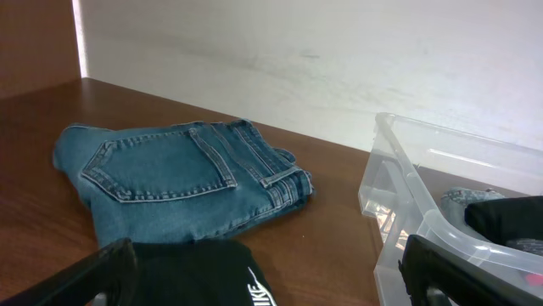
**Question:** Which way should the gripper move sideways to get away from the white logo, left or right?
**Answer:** Right

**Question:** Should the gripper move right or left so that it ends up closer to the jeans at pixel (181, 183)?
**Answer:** Left

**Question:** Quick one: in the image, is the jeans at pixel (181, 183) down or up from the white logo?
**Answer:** Up

